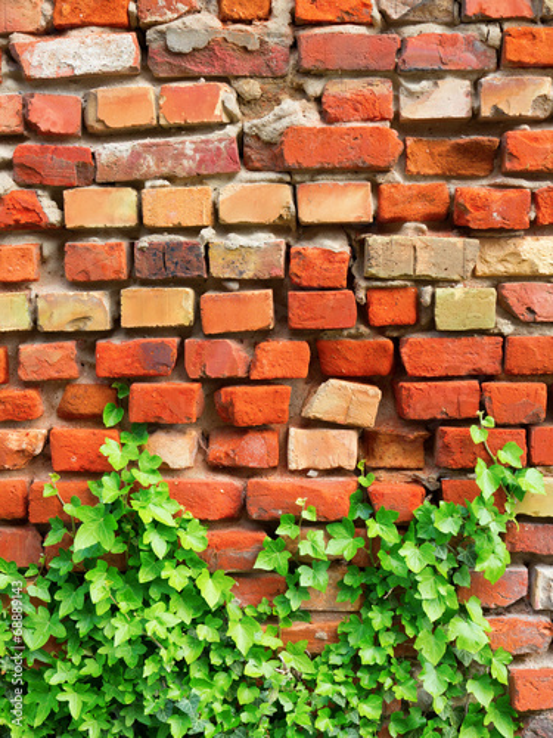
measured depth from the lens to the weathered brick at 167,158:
1.31 m.
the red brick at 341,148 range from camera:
1.29 m.
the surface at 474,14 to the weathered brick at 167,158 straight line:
0.57 m.
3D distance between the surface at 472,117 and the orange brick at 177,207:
0.53 m.
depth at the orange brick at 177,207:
1.31 m.
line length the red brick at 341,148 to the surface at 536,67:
0.36 m.
